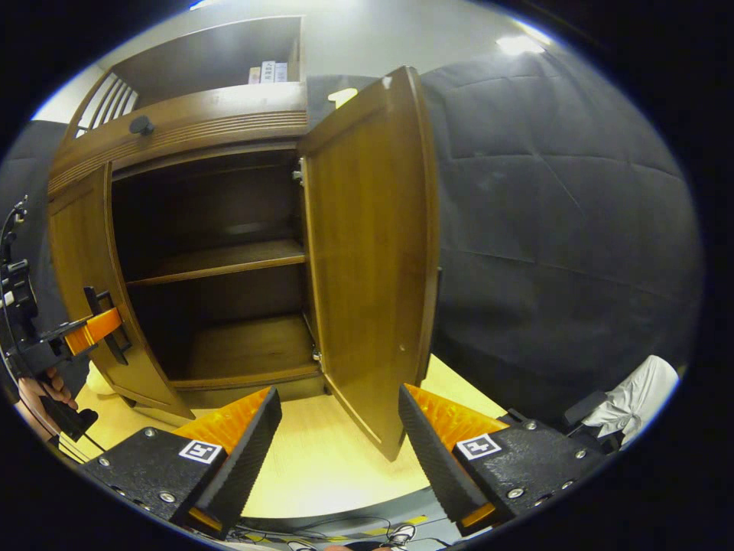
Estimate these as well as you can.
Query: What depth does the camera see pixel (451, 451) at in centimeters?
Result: 6.7
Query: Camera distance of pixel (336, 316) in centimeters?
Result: 33.0
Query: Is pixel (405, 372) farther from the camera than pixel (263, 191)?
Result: no
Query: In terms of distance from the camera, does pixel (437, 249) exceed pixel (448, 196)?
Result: no
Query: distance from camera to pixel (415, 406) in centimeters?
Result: 11.0
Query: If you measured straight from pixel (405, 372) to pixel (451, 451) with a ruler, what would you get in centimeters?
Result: 13.0
